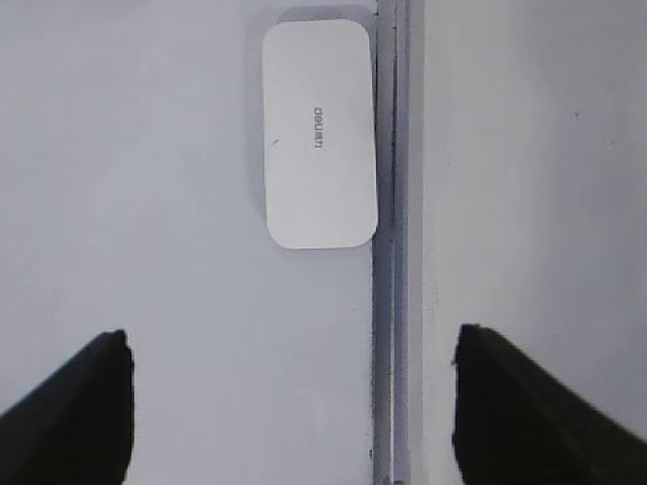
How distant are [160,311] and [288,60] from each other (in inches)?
6.42

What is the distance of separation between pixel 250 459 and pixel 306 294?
9.8 cm

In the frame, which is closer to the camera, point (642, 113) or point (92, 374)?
point (92, 374)

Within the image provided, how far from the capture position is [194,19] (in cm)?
40.4

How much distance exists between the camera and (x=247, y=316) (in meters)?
0.381

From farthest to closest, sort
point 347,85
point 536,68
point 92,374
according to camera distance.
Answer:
point 536,68 → point 347,85 → point 92,374

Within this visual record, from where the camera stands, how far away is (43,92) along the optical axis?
15.69 inches

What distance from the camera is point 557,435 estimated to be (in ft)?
0.278

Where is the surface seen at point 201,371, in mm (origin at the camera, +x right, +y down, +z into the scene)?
(-71, 75, 377)

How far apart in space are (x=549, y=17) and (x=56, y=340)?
1.165 feet

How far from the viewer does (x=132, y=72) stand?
0.400m

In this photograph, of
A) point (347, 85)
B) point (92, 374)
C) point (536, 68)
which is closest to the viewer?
point (92, 374)

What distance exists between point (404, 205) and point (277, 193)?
0.083m

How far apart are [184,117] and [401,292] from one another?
17.0cm

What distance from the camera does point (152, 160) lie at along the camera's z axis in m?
0.393

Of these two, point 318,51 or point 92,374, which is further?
point 318,51

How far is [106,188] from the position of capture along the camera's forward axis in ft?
1.281

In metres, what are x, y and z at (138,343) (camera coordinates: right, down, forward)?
(-0.108, 0.059, 0.379)

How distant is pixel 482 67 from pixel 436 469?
0.240 metres

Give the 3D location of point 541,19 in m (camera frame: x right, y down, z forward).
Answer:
(0.133, -0.137, 0.407)

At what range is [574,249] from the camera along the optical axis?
390 mm

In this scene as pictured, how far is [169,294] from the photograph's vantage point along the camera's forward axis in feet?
1.254

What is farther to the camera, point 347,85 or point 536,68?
point 536,68
